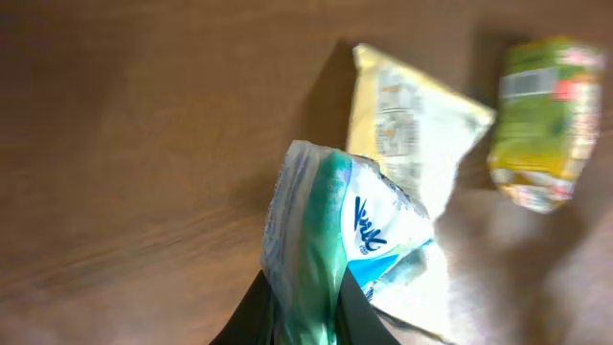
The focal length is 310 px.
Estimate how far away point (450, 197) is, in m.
0.300
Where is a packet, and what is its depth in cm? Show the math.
Position in the image: (550, 86)
Endpoints: (532, 210), (560, 37)
Span in pixels = √((560 - 532)² + (210 - 37)²) = 175 px
Physical span ≈ 14.9 cm
Distance = focal length × physical span / span in pixels = 310 × 14.9 / 175 = 26.4 cm
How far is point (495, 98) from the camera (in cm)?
29.7
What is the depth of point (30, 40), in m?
0.222
